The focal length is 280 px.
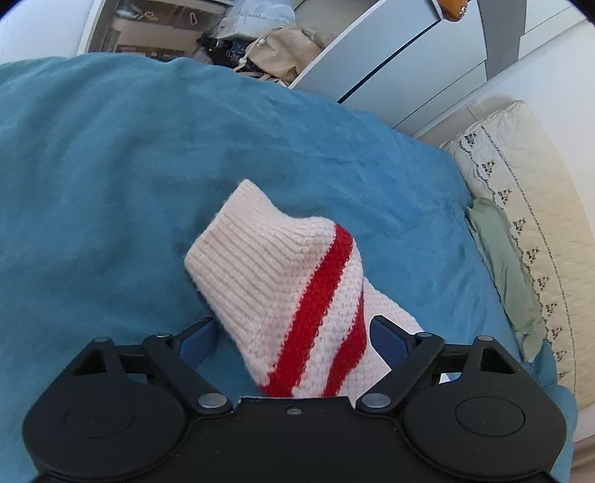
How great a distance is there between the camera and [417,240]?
1.354ft

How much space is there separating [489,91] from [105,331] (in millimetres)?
1726

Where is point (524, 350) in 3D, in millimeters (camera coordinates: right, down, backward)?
(891, 355, -759)

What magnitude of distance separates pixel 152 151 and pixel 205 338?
4.99 inches

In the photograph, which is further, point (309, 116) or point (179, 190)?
point (309, 116)

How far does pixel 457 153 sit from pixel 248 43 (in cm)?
106.4

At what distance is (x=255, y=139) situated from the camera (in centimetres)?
23.0

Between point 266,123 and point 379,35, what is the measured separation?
1.646 ft

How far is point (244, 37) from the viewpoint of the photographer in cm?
53.2

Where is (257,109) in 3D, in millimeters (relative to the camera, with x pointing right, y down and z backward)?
(-38, -148, -244)

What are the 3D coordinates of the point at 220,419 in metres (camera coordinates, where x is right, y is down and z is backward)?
(-0.018, 0.037, -0.055)

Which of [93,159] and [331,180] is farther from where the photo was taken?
[331,180]

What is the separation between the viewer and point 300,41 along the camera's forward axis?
500 millimetres

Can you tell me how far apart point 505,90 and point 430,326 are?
4.848 ft

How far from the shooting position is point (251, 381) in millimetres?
156

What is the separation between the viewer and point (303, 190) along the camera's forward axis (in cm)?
25.4

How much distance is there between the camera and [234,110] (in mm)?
221

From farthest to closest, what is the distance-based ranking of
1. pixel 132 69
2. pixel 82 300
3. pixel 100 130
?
pixel 132 69 > pixel 100 130 > pixel 82 300

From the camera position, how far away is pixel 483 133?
3.321ft

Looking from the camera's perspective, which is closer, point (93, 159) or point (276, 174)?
point (93, 159)

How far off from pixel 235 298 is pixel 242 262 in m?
0.020

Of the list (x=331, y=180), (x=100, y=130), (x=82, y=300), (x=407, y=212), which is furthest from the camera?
(x=407, y=212)

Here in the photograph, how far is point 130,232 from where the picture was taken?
0.448ft
